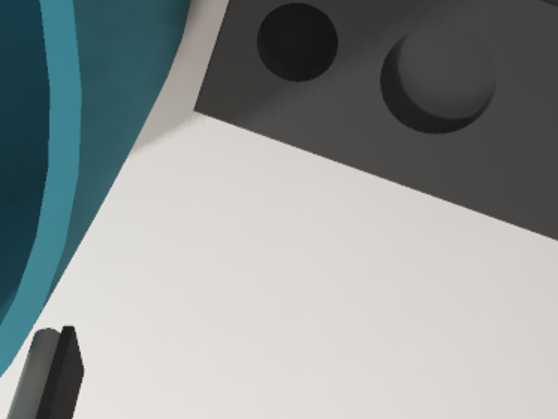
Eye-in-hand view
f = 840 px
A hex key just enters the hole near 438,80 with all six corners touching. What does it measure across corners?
2.5 cm

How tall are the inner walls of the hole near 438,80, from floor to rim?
0.4 cm

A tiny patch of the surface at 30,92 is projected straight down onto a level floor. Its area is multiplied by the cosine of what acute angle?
0 degrees

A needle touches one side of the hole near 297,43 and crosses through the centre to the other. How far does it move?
1.7 cm

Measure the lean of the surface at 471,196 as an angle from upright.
90 degrees

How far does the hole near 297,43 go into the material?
0.9 cm

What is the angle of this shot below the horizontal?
62 degrees

